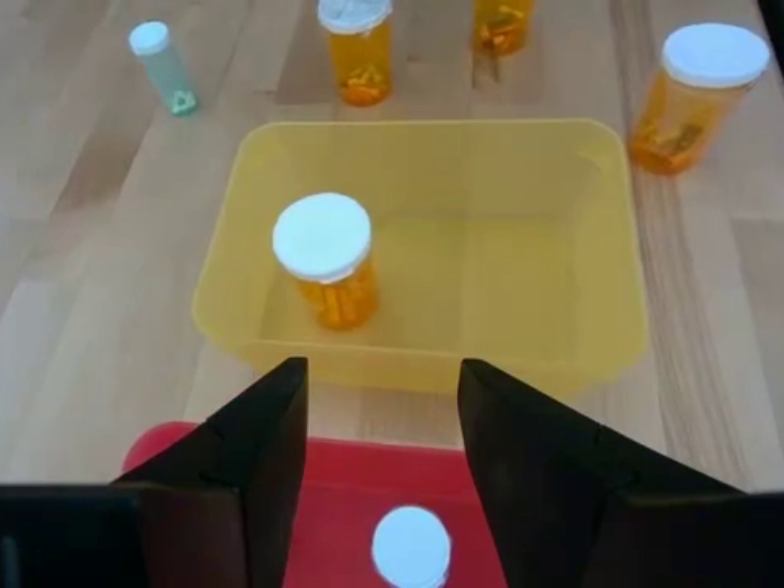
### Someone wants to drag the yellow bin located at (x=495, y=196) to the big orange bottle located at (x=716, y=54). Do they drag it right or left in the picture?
right

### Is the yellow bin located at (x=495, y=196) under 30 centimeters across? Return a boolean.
true

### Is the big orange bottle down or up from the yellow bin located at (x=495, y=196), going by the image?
up

